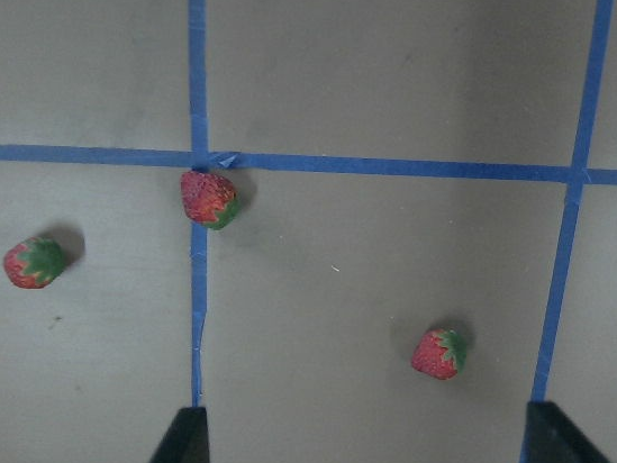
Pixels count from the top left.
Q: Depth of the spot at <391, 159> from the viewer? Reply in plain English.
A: The camera is 0.32 m from the spot at <391, 159>.
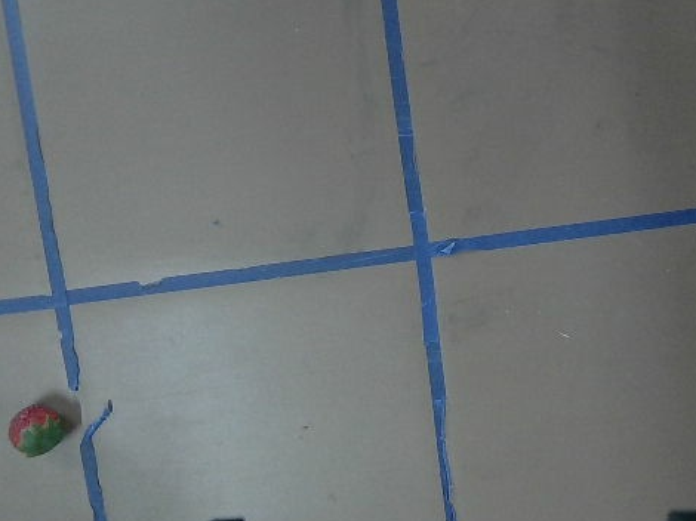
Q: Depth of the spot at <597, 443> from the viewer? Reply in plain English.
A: The camera is 0.45 m from the spot at <597, 443>.
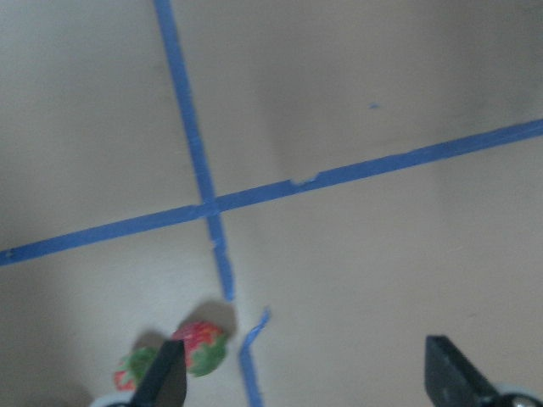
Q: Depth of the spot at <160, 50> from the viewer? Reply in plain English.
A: The camera is 0.24 m from the spot at <160, 50>.
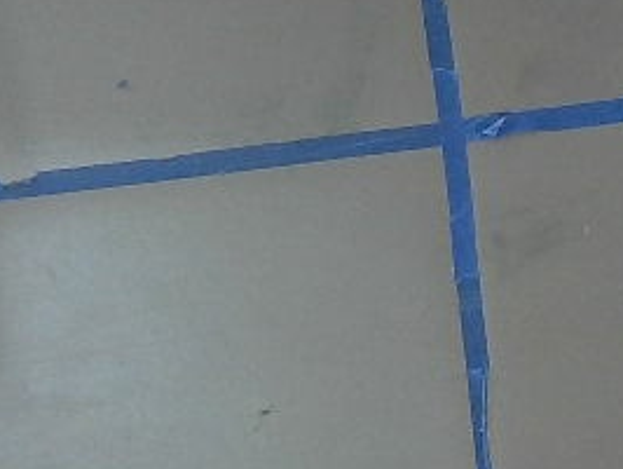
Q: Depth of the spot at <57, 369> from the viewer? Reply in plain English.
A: The camera is 0.48 m from the spot at <57, 369>.
